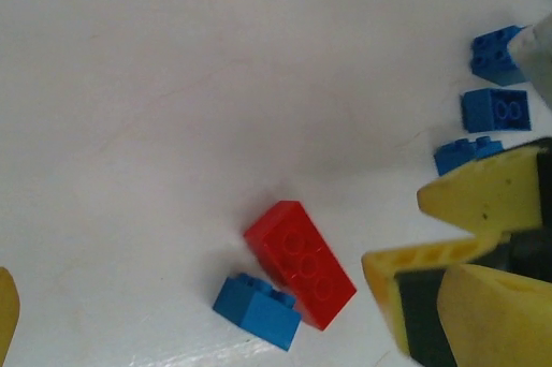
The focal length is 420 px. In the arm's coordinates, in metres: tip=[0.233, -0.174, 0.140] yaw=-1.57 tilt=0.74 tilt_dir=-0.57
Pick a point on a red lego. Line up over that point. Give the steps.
Red lego: at (289, 247)
Going straight down, the gripper lands at: (111, 240)
Offset right in the picture ≈ 0.088 m
Offset up in the picture ≈ -0.007 m
Picture right, in the arm's axes = (cos(yaw), sin(yaw)) = (cos(-1.57), sin(-1.57)) = (0.001, -1.000)
Picture up, in the arm's axes = (-sin(yaw), cos(yaw)) = (1.000, 0.001)
Move = offset right * picture right + offset up * picture up = 0.088 * (0.001, -1.000) + (-0.007) * (1.000, 0.001) = (-0.007, -0.088) m
Goal = tip + move = (0.233, -0.174) + (-0.007, -0.088) = (0.226, -0.262) m
Distance to move = sqrt((-0.007)^2 + (-0.088)^2) = 0.088 m
Already lined up (within 0.02 m)? 0.088 >= 0.02, so no
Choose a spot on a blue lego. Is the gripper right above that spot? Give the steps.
Blue lego: at (260, 309)
Going straight down, the gripper lands at: (111, 240)
Offset right in the picture ≈ 0.064 m
Offset up in the picture ≈ -0.033 m
Picture right, in the arm's axes = (cos(yaw), sin(yaw)) = (cos(-1.57), sin(-1.57)) = (0.001, -1.000)
Picture up, in the arm's axes = (-sin(yaw), cos(yaw)) = (1.000, 0.001)
Move = offset right * picture right + offset up * picture up = 0.064 * (0.001, -1.000) + (-0.033) * (1.000, 0.001) = (-0.033, -0.064) m
Goal = tip + move = (0.233, -0.174) + (-0.033, -0.064) = (0.200, -0.238) m
Distance to move = sqrt((-0.033)^2 + (-0.064)^2) = 0.072 m
Lined up (within 0.02 m)? 0.072 >= 0.02, so no
